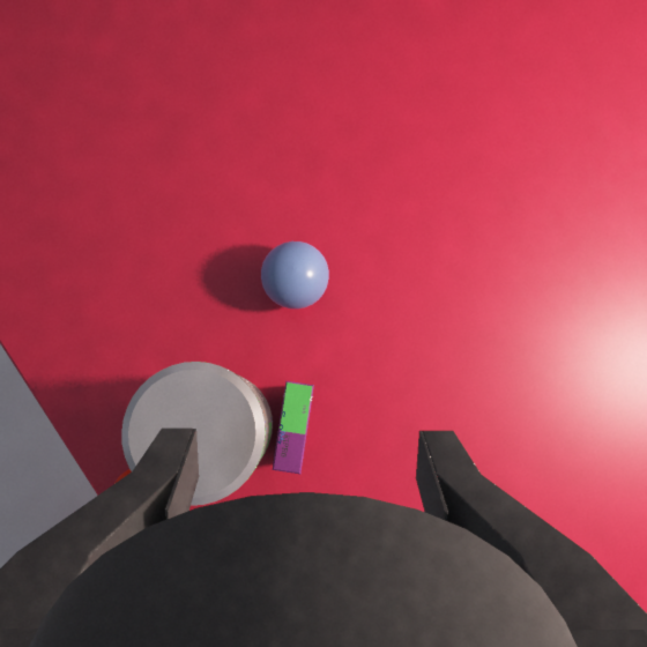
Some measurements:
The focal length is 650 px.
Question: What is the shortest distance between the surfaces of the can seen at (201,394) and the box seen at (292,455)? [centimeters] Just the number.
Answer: 0.5

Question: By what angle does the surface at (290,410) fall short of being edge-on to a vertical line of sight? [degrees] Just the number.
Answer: 90

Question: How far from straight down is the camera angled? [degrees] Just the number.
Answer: 8

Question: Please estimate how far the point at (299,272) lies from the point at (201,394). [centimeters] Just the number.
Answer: 11.8

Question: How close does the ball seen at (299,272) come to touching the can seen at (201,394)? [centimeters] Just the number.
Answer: 5.1

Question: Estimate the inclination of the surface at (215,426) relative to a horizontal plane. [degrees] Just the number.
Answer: 0

